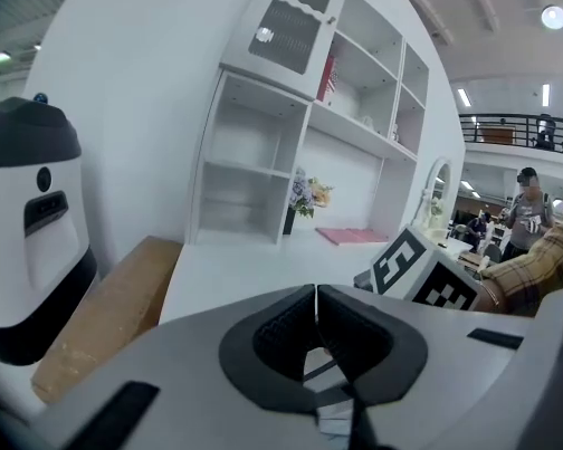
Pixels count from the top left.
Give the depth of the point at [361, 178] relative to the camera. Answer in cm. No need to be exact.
89 cm
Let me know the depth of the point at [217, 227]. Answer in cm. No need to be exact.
62 cm
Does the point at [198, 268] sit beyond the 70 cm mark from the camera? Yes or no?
no
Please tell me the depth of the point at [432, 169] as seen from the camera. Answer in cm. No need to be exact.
113 cm
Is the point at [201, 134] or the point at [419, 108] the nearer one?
the point at [201, 134]
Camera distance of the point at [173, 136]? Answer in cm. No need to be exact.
55 cm
